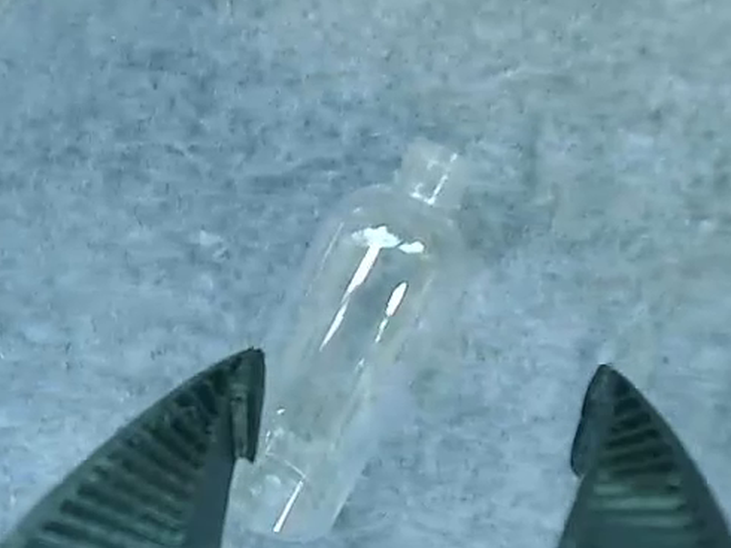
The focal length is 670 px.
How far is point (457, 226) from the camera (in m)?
0.19
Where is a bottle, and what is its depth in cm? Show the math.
Location: (372, 266)
Endpoints: (268, 532), (421, 140)
Apparent size = √((421 - 268)² + (532 - 140)²) = 421 px
Real size ≈ 13.2 cm
Depth = focal length × real size / apparent size = 670 × 13.2 / 421 = 21.0 cm
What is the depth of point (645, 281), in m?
0.18
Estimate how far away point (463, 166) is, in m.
0.19
